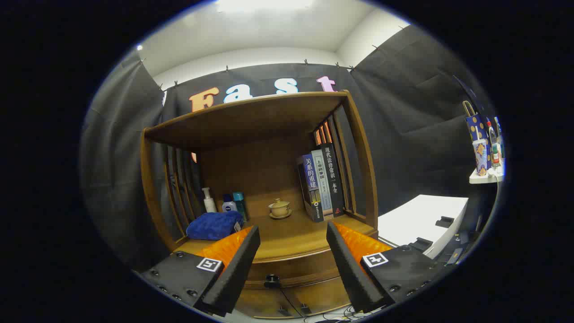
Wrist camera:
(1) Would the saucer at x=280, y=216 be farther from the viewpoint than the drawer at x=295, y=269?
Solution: Yes.
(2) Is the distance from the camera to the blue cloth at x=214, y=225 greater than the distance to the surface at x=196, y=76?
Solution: No.
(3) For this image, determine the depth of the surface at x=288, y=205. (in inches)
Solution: Estimated at 22.1 inches.
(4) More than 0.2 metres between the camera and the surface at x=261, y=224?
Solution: Yes.
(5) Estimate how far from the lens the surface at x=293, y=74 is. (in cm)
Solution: Somewhere near 89.5 centimetres.
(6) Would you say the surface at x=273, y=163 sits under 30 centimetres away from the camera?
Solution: No.
